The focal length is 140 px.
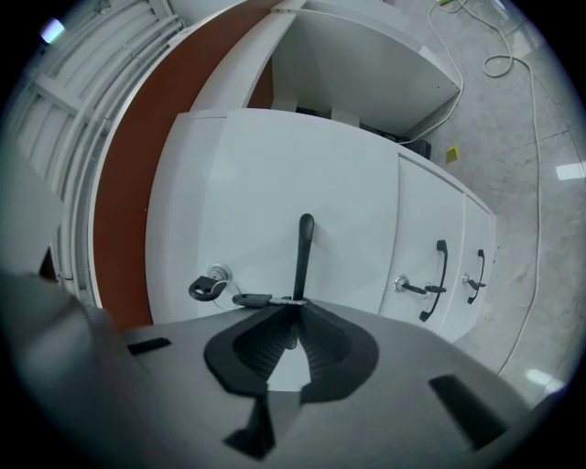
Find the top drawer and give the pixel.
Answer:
(274, 174)

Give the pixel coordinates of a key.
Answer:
(203, 289)

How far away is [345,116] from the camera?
1.802 ft

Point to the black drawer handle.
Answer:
(305,243)

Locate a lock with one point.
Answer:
(217,272)

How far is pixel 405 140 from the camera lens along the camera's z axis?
54.4 cm

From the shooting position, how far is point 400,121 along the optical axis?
0.472 m
